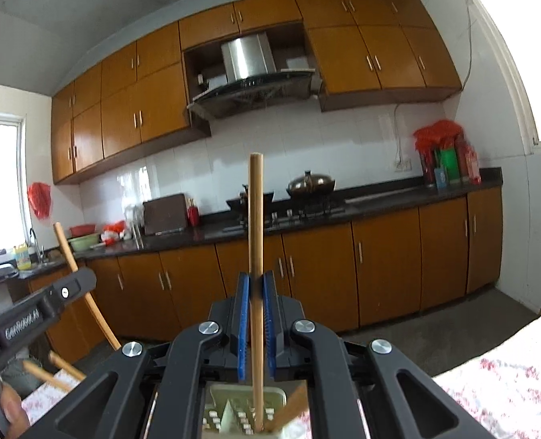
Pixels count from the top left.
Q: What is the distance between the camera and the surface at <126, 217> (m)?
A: It's roughly 1.916 meters from the lens.
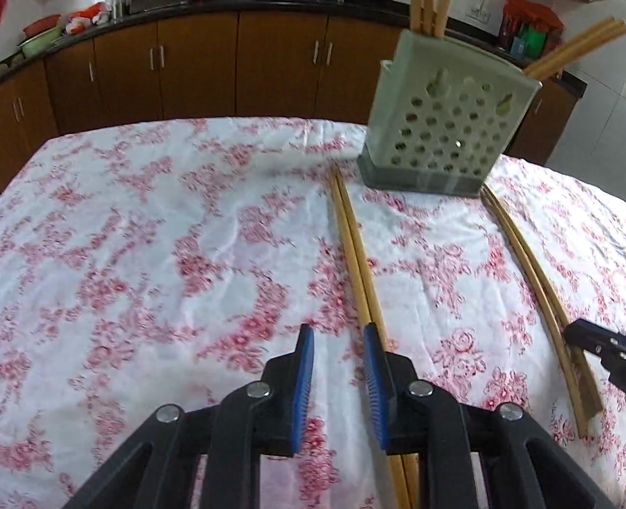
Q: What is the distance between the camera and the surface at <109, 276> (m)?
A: It's roughly 0.170 meters from the lens.
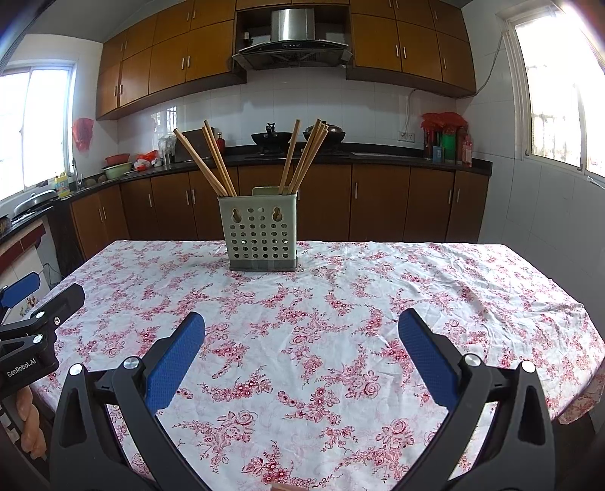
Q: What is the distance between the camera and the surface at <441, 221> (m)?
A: It's roughly 1.545 meters from the lens.
